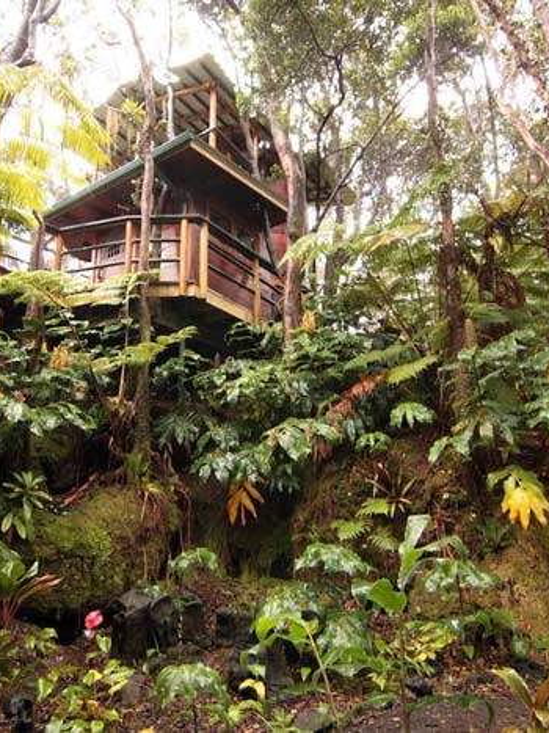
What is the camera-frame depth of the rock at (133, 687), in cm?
336.1
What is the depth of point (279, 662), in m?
3.586
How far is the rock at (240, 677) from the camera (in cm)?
337.9
